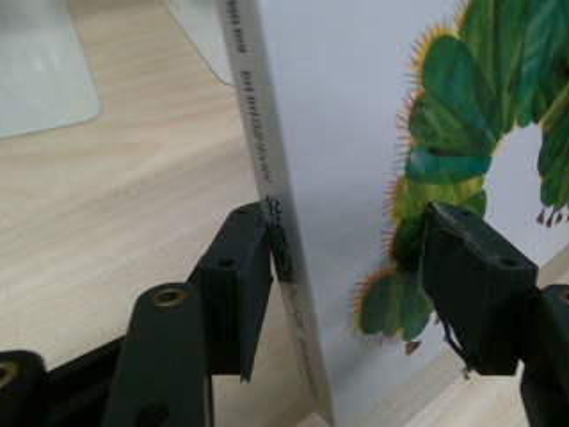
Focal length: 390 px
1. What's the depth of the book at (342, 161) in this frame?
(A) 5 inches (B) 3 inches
B
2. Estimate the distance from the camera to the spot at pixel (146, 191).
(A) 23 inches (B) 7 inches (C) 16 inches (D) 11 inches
B
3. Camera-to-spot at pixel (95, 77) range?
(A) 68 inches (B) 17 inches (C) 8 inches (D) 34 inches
C
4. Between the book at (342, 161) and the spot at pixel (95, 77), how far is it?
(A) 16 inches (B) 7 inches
B
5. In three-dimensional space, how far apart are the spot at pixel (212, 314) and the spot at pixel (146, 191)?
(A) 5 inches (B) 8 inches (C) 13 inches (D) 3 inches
A
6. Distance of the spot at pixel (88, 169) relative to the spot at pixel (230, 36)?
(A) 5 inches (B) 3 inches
A
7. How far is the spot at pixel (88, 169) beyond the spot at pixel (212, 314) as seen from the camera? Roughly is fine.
4 inches
